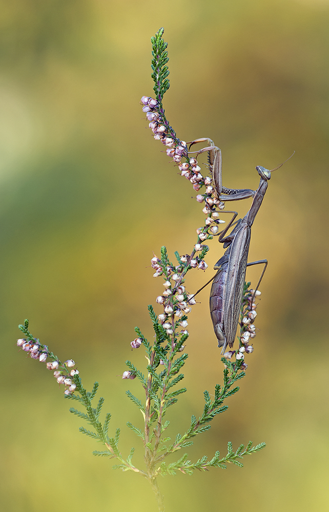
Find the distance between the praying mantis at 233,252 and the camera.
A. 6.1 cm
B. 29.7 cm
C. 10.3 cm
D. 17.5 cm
D. 17.5 cm
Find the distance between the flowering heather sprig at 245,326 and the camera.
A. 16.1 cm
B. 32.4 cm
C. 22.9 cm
A. 16.1 cm
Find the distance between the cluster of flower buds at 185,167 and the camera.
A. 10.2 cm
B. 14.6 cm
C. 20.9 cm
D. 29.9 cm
B. 14.6 cm
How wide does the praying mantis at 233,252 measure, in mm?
14 mm
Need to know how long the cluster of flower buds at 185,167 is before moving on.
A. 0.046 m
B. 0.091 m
A. 0.046 m
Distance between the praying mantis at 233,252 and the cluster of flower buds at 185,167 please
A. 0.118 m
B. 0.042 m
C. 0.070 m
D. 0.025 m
B. 0.042 m
